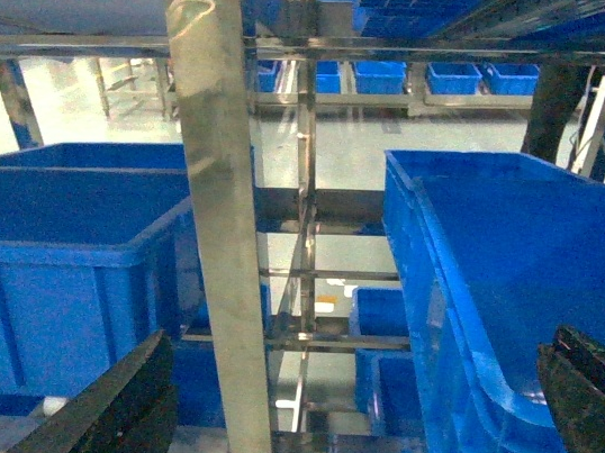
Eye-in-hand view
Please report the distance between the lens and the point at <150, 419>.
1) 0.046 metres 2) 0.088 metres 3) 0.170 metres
2) 0.088 metres
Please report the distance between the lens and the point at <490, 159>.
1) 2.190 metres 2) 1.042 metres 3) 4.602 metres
2) 1.042 metres
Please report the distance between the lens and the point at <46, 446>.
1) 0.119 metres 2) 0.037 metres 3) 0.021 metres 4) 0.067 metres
4) 0.067 metres
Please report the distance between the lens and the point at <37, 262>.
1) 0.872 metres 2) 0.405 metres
2) 0.405 metres
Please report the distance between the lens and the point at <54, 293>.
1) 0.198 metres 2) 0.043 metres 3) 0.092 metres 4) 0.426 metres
4) 0.426 metres
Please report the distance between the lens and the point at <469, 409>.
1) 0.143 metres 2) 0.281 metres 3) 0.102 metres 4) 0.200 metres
2) 0.281 metres
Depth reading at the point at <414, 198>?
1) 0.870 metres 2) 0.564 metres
2) 0.564 metres
